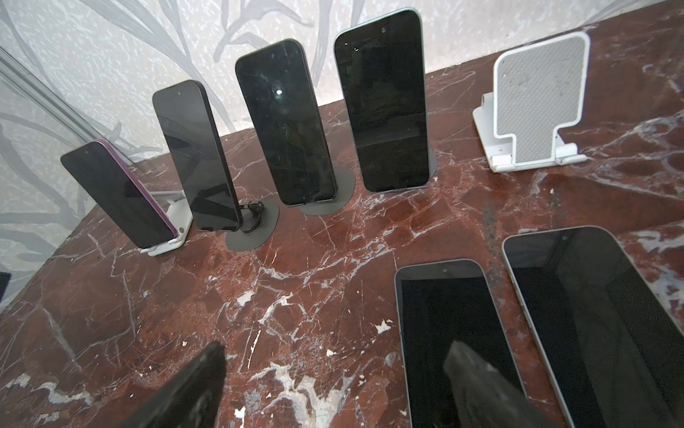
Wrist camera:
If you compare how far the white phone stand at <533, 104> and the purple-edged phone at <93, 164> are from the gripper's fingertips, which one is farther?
purple-edged phone
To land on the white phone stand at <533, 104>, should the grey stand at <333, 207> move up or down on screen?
up
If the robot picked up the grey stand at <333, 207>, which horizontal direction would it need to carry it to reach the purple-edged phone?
left
